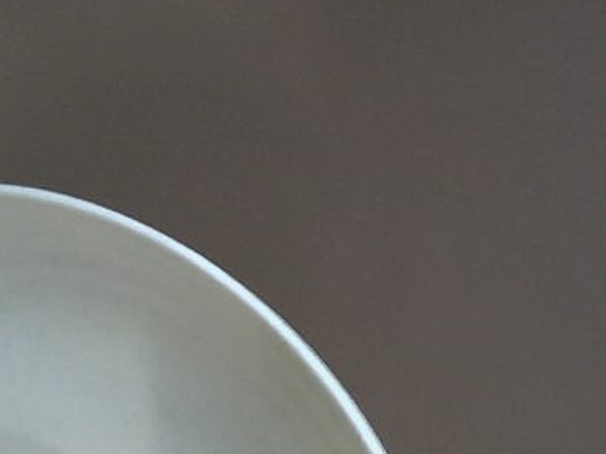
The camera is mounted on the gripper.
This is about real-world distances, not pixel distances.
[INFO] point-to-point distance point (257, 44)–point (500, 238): 4 inches
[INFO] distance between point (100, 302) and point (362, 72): 5 inches
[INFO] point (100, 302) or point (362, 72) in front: point (100, 302)
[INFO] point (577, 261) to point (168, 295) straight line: 5 inches
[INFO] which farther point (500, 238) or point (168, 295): point (500, 238)
